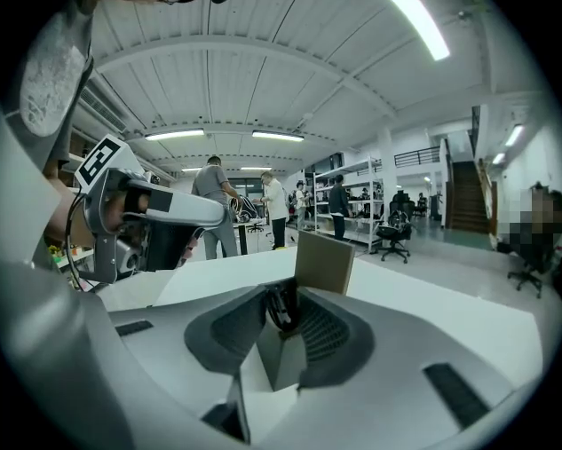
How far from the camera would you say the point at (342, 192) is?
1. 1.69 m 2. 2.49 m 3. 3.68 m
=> 2. 2.49 m
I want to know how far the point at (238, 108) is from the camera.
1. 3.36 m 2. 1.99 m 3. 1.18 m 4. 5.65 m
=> 2. 1.99 m
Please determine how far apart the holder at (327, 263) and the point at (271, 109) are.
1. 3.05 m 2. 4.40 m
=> 1. 3.05 m
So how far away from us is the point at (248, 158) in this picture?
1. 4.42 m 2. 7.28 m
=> 1. 4.42 m
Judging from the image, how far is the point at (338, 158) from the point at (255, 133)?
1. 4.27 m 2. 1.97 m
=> 1. 4.27 m
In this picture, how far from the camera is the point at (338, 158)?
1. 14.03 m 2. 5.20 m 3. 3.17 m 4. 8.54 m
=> 2. 5.20 m
